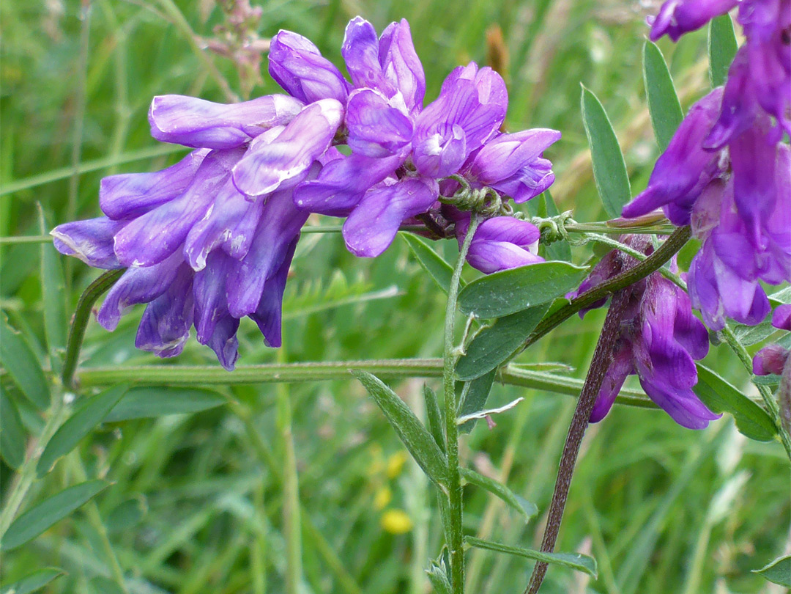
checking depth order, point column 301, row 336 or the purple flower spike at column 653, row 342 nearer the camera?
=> Should be the purple flower spike at column 653, row 342.
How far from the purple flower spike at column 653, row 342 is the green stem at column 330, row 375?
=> ~3.7 cm
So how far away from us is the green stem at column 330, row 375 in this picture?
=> Depth: 13.2 cm.
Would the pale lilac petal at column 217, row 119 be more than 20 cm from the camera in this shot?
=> No.
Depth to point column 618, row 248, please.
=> 11.2 cm.
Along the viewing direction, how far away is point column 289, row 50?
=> That's 10.7 cm.
